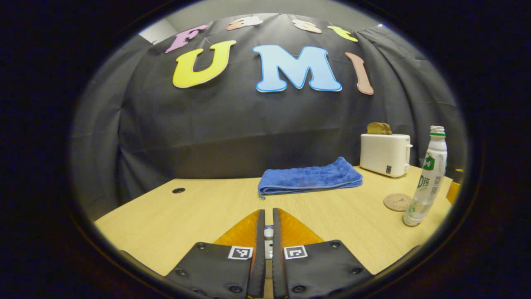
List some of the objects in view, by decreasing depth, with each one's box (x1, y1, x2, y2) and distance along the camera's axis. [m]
- blue letter M: [253, 45, 342, 92], 0.476 m
- yellow letter U: [173, 40, 236, 88], 0.469 m
- blue towel: [258, 157, 363, 199], 0.402 m

